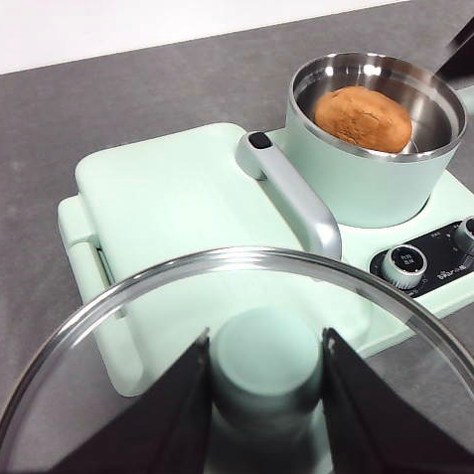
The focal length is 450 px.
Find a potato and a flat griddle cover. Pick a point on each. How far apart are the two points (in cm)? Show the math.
Potato: pixel (364, 118), depth ~ 39.9 cm
Flat griddle cover: pixel (175, 204), depth ~ 37.4 cm
Difference across the image ~ 17.9 cm
Depth difference = 39.9 - 37.4 = 2.5 cm
Total distance = sqrt(difference across the image**2 + depth difference**2) = sqrt(17.9**2 + 2.5**2) = 18.1 cm
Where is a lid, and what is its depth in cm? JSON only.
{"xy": [418, 343], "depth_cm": 17.4}
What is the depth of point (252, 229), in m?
0.36
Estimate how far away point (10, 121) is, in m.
0.56
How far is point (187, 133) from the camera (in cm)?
43.7
